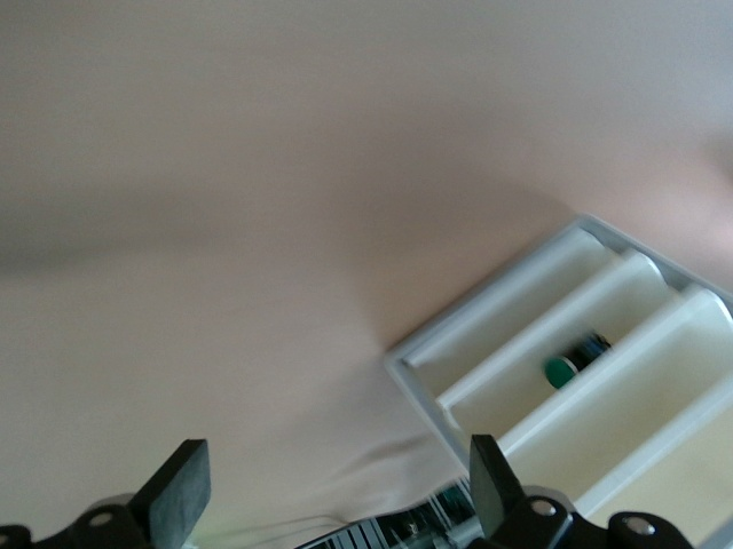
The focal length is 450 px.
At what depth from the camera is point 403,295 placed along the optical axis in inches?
17.45

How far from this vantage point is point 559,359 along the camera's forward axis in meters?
0.483

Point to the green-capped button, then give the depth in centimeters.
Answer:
(566, 368), 47.6 centimeters

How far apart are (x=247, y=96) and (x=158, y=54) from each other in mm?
51

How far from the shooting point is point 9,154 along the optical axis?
222 mm

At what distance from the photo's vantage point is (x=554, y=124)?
1.308ft

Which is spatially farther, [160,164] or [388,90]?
[388,90]

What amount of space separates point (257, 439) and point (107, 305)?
240 mm

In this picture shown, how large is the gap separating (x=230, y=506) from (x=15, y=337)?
34.7cm

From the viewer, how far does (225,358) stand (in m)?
0.378

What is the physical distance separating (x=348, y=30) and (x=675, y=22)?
1.066ft

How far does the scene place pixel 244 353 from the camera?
38.6cm

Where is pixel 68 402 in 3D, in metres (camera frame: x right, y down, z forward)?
(-0.225, 0.091, 0.328)

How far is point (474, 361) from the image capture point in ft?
1.554

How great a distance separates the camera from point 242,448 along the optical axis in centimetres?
46.9

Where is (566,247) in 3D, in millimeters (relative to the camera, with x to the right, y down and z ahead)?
(209, -34, 470)

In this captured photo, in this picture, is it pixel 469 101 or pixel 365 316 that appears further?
pixel 365 316

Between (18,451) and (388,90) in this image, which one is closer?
(388,90)
